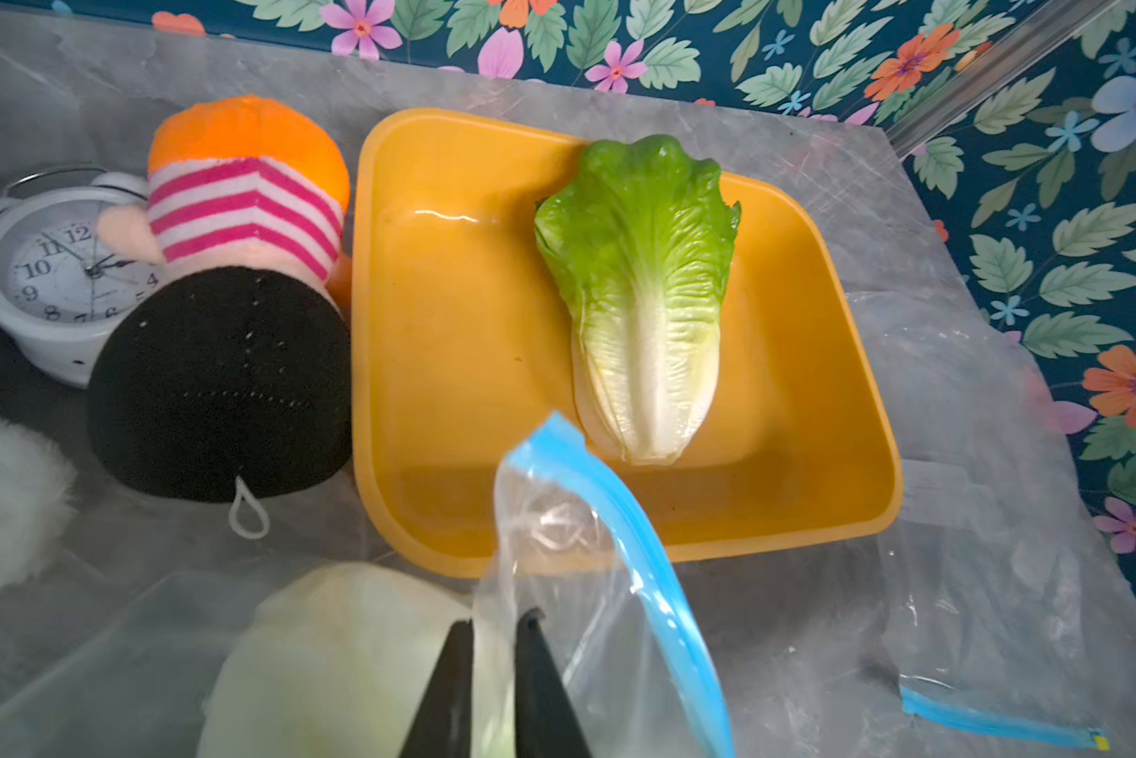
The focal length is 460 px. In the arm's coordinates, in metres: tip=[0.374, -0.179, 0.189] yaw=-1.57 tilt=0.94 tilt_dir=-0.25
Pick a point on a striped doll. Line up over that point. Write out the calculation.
Striped doll: at (219, 385)
Spot straight below the gripper: (398, 620)
Offset right in the image ≈ -0.085 m
Offset up in the image ≈ 0.077 m
Image right, in the arm's axes = (cos(yaw), sin(yaw)) = (cos(-1.57), sin(-1.57)) = (0.001, -1.000)
Image up, in the arm's axes = (-sin(yaw), cos(yaw)) = (1.000, 0.001)
Move = offset right × image right + offset up × image up = -0.085 × (0.001, -1.000) + 0.077 × (1.000, 0.001) = (0.077, 0.085) m
Target = tip + move = (0.374, -0.179) + (0.077, 0.085) = (0.451, -0.094) m
Length of the move = √(0.077² + 0.085²) = 0.115 m
Lined up to begin with (within 0.02 m)? 0.115 ≥ 0.02, so no
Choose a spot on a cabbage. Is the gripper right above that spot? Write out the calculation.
Cabbage: at (640, 228)
Spot straight below the gripper: (398, 620)
Offset right in the image ≈ 0.110 m
Offset up in the image ≈ 0.195 m
Image right, in the arm's axes = (cos(yaw), sin(yaw)) = (cos(-1.57), sin(-1.57)) = (0.001, -1.000)
Image up, in the arm's axes = (-sin(yaw), cos(yaw)) = (1.000, 0.001)
Move = offset right × image right + offset up × image up = 0.110 × (0.001, -1.000) + 0.195 × (1.000, 0.001) = (0.195, -0.110) m
Target = tip + move = (0.374, -0.179) + (0.195, -0.110) = (0.569, -0.289) m
Length of the move = √(0.195² + (-0.110)²) = 0.224 m
Lined up (within 0.02 m)? 0.224 ≥ 0.02, so no
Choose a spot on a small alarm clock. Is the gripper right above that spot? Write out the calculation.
Small alarm clock: at (59, 288)
Spot straight below the gripper: (398, 620)
Offset right in the image ≈ -0.170 m
Offset up in the image ≈ 0.129 m
Image right, in the arm's axes = (cos(yaw), sin(yaw)) = (cos(-1.57), sin(-1.57)) = (0.001, -1.000)
Image up, in the arm's axes = (-sin(yaw), cos(yaw)) = (1.000, 0.001)
Move = offset right × image right + offset up × image up = -0.170 × (0.001, -1.000) + 0.129 × (1.000, 0.001) = (0.129, 0.170) m
Target = tip + move = (0.374, -0.179) + (0.129, 0.170) = (0.503, -0.009) m
Length of the move = √(0.129² + 0.170²) = 0.213 m
Lined up (within 0.02 m)? 0.213 ≥ 0.02, so no
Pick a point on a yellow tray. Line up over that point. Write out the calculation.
Yellow tray: at (786, 474)
Spot straight below the gripper: (398, 620)
Offset right in the image ≈ 0.281 m
Offset up in the image ≈ 0.092 m
Image right, in the arm's axes = (cos(yaw), sin(yaw)) = (cos(-1.57), sin(-1.57)) = (0.001, -1.000)
Image up, in the arm's axes = (-sin(yaw), cos(yaw)) = (1.000, 0.001)
Move = offset right × image right + offset up × image up = 0.281 × (0.001, -1.000) + 0.092 × (1.000, 0.001) = (0.092, -0.281) m
Target = tip + move = (0.374, -0.179) + (0.092, -0.281) = (0.466, -0.460) m
Length of the move = √(0.092² + (-0.281)²) = 0.296 m
Lined up to begin with (within 0.02 m)? 0.296 ≥ 0.02, so no
